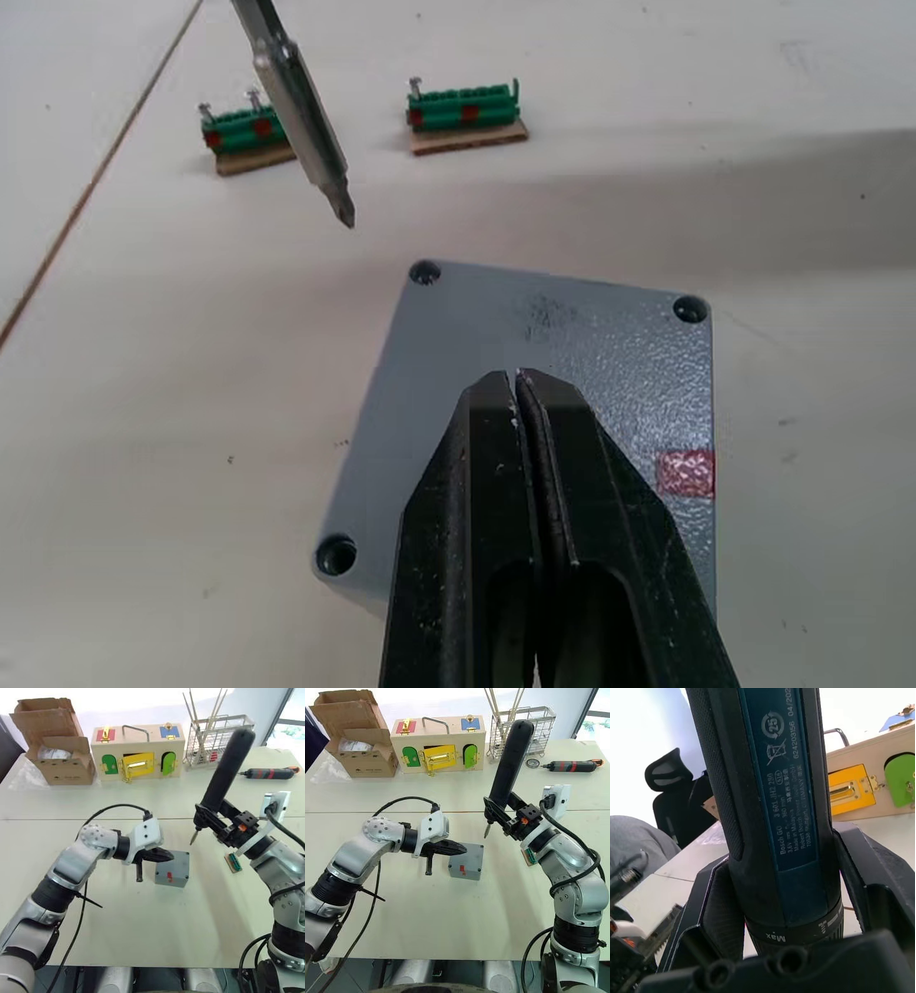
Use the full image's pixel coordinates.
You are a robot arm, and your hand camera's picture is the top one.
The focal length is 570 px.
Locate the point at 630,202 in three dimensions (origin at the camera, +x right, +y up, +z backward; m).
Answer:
(0.068, 0.054, -0.222)

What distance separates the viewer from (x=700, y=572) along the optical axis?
0.091 metres

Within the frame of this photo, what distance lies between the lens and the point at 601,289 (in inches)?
5.11

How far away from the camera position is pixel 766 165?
0.232 metres

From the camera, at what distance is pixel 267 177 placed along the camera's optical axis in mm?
239

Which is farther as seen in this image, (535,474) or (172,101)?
(172,101)

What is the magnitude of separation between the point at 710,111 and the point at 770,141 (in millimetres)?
30

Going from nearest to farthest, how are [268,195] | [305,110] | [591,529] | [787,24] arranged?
1. [591,529]
2. [305,110]
3. [268,195]
4. [787,24]

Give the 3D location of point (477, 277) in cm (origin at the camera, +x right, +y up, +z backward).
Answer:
(0.4, 1.5, -13.3)

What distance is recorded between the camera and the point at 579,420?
0.074 metres

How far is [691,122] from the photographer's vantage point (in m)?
0.248

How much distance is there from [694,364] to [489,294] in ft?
0.154

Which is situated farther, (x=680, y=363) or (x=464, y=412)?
(x=680, y=363)

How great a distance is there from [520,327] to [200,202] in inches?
6.78

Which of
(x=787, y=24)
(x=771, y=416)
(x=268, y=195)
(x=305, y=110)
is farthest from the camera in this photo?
(x=787, y=24)

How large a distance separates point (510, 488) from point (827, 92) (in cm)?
28.7

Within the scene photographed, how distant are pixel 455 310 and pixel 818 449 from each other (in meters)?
0.118

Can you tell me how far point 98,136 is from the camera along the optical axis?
0.263m

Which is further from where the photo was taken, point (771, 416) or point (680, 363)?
point (771, 416)

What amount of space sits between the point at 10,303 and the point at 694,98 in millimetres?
299

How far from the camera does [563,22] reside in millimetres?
295

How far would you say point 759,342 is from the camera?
0.183 meters

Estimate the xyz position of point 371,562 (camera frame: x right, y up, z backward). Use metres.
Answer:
(-0.015, -0.039, -0.099)
